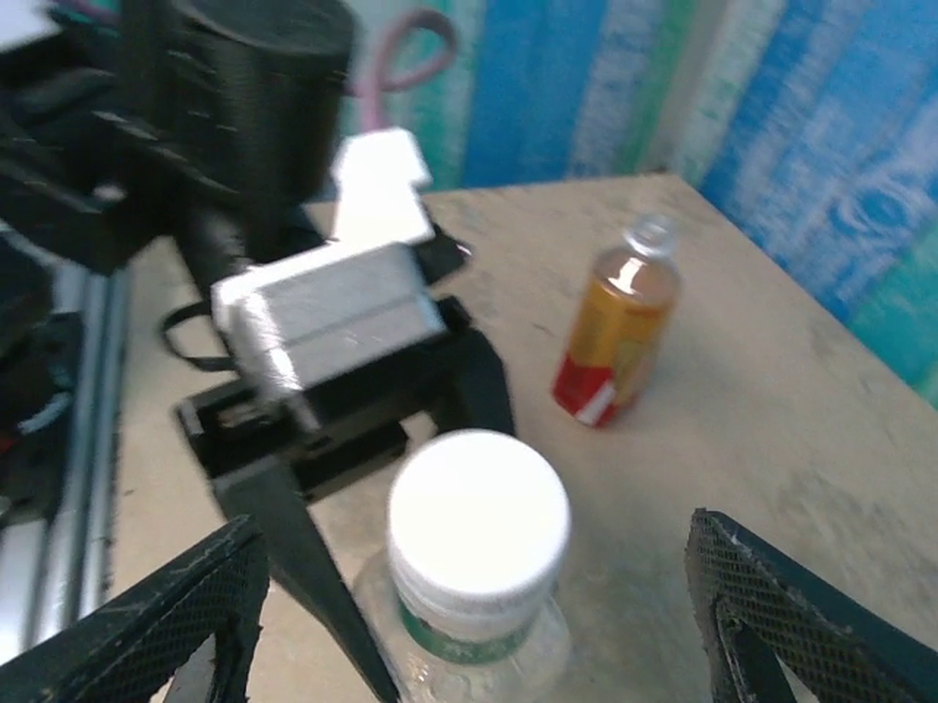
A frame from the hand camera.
Q: Which is the smaller object in reality, the white cap at pixel (x=479, y=506) or the orange-amber bottle?
A: the white cap
Q: For a robot that picked up the white cap at pixel (x=479, y=506), which way would it carry it to reach the orange-amber bottle, left or right in the frame?
A: right
Q: If someone dragged the white cap at pixel (x=479, y=506) to the orange-amber bottle, would that drag bring the object closer to the camera or farther from it?
A: farther
